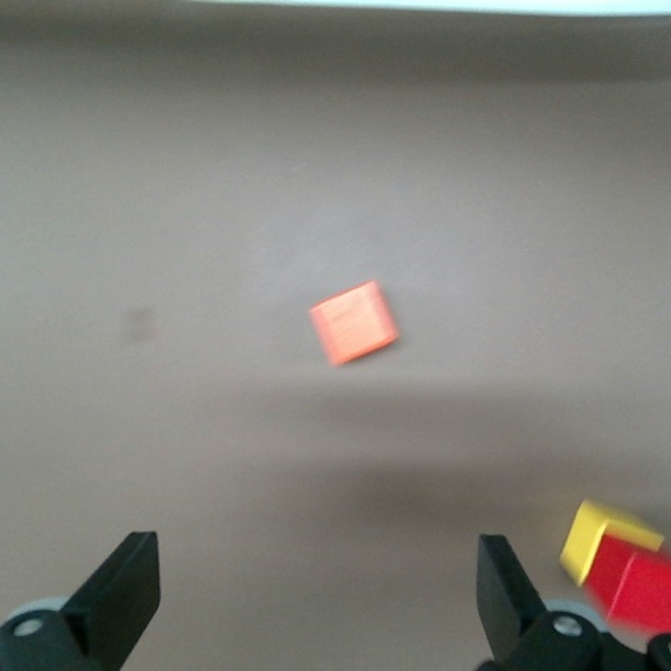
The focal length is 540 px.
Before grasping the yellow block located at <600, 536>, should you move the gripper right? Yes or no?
yes
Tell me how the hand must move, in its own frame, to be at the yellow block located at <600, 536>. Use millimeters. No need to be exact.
right 202 millimetres, down 111 millimetres, forward 246 millimetres
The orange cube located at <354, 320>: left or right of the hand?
right
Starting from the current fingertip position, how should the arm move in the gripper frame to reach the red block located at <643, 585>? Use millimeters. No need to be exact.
right 209 millimetres, down 123 millimetres, forward 195 millimetres
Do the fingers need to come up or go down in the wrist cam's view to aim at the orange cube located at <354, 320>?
up
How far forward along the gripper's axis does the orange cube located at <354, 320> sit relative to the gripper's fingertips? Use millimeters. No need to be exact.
262 millimetres
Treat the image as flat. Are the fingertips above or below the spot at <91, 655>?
above
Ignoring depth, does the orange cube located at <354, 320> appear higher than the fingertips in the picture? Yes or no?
yes
